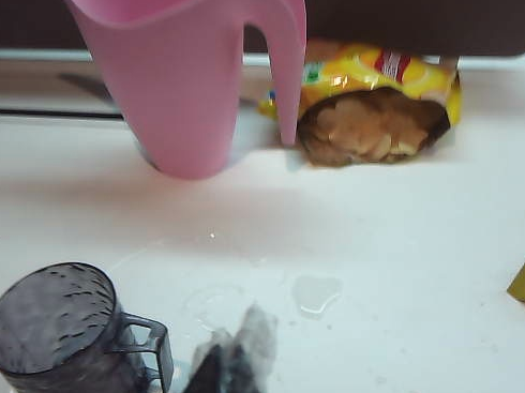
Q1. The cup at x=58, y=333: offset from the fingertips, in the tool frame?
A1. 5.7 in to the left, then 7.7 in down, then 6.5 in forward.

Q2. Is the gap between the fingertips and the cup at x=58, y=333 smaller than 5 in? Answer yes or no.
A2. No.

